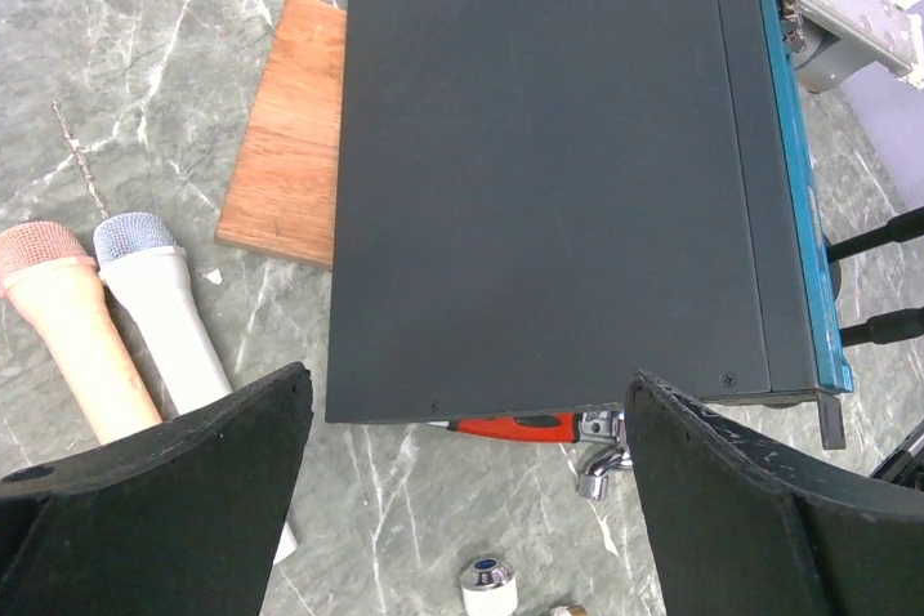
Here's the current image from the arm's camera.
1. Hit the tan microphone located at (47,269) from its right side, as seen in the image: would it move toward the picture's middle?
no
2. From the camera's perspective, should a hand pushing the tan microphone located at (47,269) sideways away from the gripper start on its right or left side?
right
